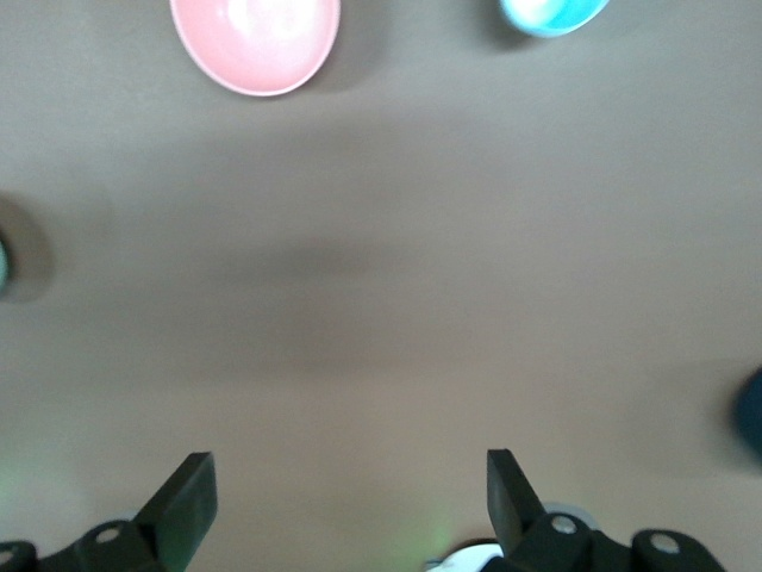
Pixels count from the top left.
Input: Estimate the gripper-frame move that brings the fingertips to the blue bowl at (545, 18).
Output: The gripper should go 5.8 in to the right, 10.1 in up and 9.7 in forward.
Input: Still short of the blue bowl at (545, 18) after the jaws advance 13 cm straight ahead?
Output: Yes.
